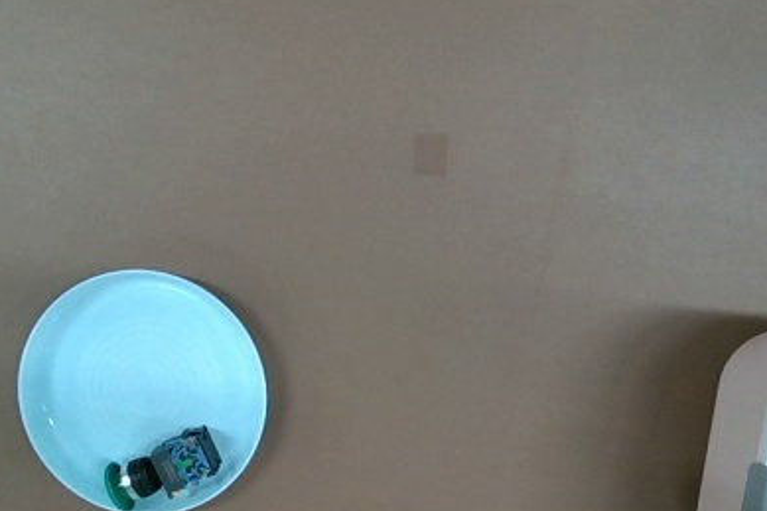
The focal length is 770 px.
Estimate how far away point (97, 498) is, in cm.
56.8
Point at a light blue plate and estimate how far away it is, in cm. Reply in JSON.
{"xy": [139, 356], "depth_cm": 57.3}
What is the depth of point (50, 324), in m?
0.562
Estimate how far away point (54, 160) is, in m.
0.560
